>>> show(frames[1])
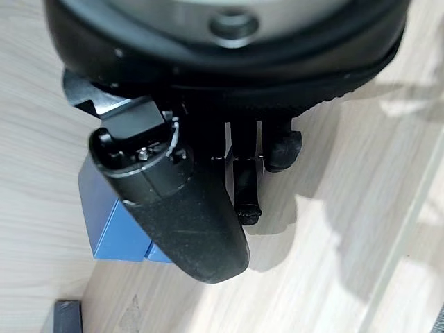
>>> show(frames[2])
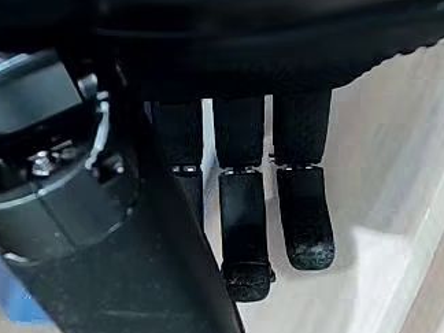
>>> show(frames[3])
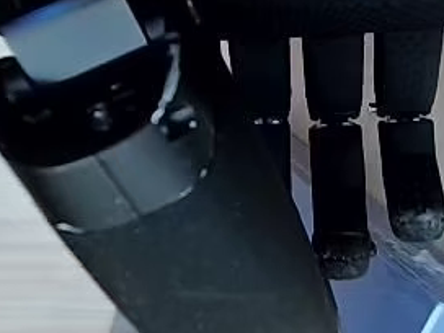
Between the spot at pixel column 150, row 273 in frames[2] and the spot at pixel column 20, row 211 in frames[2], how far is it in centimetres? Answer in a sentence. The spot at pixel column 20, row 211 in frames[2] and the spot at pixel column 150, row 273 in frames[2] sit about 2.4 cm from each other.
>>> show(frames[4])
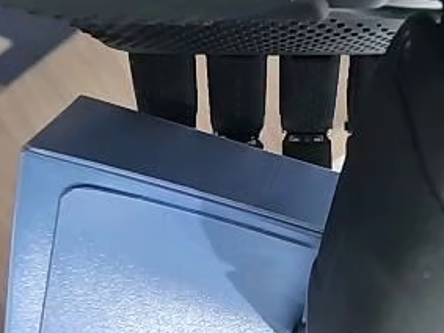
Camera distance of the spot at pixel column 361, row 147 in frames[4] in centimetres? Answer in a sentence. The spot at pixel column 361, row 147 in frames[4] sits 6.7 cm from the camera.
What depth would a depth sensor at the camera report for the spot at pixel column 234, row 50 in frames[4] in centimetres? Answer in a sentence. The distance between the camera and the spot at pixel column 234, row 50 in frames[4] comes out to 8.8 cm.
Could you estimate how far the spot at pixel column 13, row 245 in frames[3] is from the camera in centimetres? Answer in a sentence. The camera is separated from the spot at pixel column 13, row 245 in frames[3] by 32.7 cm.
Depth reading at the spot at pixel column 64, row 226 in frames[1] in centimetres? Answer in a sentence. The depth of the spot at pixel column 64, row 226 in frames[1] is 37.1 cm.
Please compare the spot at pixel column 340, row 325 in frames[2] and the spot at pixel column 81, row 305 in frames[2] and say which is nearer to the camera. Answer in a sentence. Of the spot at pixel column 81, row 305 in frames[2] and the spot at pixel column 340, row 325 in frames[2], the one nearer the lens is the spot at pixel column 81, row 305 in frames[2].
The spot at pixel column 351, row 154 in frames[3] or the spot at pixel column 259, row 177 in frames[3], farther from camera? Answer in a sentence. Of the spot at pixel column 351, row 154 in frames[3] and the spot at pixel column 259, row 177 in frames[3], the more remote from the camera is the spot at pixel column 351, row 154 in frames[3].
